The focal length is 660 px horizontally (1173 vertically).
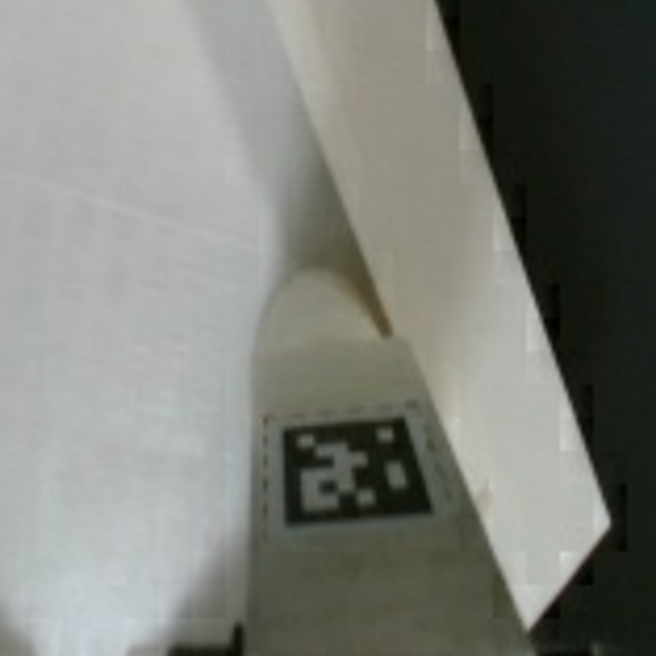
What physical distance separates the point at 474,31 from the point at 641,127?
46mm

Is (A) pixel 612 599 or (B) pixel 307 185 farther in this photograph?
(A) pixel 612 599

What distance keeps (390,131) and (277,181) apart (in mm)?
35

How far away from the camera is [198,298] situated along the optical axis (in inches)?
6.26

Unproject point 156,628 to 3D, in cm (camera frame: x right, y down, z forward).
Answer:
(-4.4, 4.4, 17.0)

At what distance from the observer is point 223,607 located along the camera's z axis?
170 mm

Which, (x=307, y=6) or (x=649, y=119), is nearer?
(x=307, y=6)

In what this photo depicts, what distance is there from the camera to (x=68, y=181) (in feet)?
0.50

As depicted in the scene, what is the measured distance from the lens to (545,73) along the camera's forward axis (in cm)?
16.1

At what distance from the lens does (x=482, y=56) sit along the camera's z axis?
0.16 m

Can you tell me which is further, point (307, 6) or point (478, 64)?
point (478, 64)

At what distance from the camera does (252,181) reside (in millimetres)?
156

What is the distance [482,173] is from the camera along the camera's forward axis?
0.13 meters

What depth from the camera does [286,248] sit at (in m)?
0.16

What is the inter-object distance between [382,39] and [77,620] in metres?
0.11

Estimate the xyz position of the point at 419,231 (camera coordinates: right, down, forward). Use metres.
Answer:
(0.019, -0.011, 0.135)
